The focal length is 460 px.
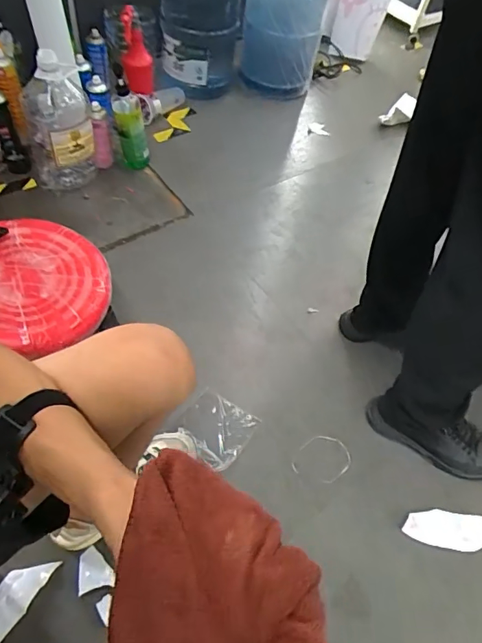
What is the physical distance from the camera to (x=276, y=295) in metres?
1.132

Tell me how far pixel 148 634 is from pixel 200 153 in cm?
144.8

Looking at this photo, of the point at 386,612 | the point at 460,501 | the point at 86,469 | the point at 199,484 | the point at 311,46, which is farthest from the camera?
the point at 311,46

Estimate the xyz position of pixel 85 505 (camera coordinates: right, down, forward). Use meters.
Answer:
(-0.107, 0.127, 0.315)

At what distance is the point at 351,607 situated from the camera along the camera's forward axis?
767 mm

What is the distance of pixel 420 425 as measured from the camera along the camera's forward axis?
87.9cm

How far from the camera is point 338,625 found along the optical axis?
0.752 meters

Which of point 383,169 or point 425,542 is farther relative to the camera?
point 383,169

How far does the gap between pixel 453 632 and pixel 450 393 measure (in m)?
0.387

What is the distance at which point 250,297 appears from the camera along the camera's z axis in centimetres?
111.5

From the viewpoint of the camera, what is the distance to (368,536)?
0.838m

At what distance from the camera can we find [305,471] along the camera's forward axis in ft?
2.967

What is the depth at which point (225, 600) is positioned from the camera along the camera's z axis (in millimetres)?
236

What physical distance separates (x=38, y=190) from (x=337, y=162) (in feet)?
2.944

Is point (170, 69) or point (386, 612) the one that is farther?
point (170, 69)

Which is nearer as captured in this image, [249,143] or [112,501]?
[112,501]

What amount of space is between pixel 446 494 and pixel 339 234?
691mm

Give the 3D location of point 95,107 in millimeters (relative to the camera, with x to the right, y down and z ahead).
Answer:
(-390, -573, 1223)

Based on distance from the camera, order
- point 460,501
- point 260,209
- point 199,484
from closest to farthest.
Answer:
1. point 199,484
2. point 460,501
3. point 260,209

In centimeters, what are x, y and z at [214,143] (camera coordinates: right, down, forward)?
(-8.7, -58.8, 150.7)

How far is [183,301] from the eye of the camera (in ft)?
3.582

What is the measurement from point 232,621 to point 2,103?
133.9 cm

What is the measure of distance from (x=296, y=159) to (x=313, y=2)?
0.447 m
